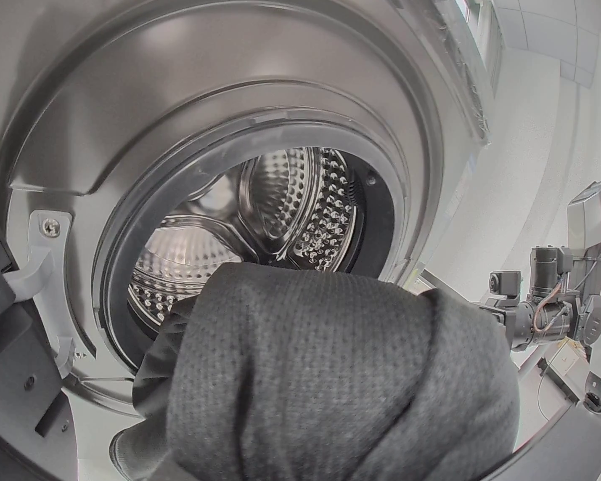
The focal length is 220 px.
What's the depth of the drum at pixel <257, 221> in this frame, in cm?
49.1 centimetres
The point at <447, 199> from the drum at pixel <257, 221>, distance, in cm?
37.4 centimetres
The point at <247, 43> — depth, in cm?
8.4 centimetres
